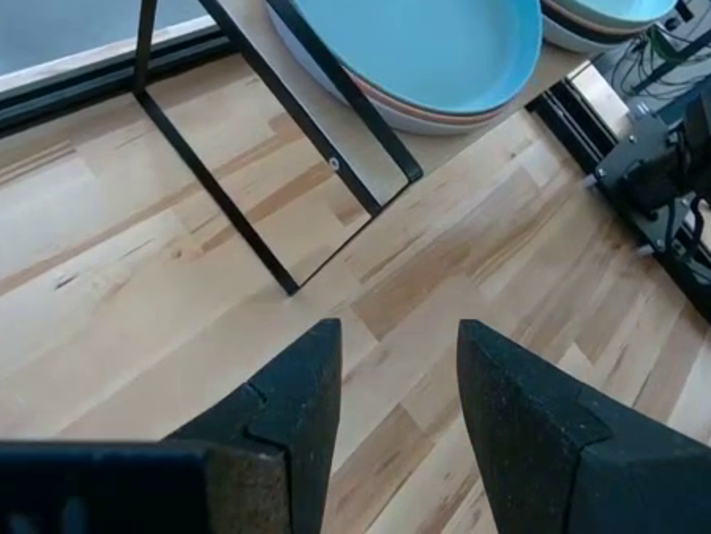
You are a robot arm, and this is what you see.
Tell me which way, left or right, the TCP should go for the light blue plate near (428, 27).
Right.
How much higher or lower than the tool line is the light blue plate near (428, 27), as seen by the wrist camera?
Up by 3.1 inches.
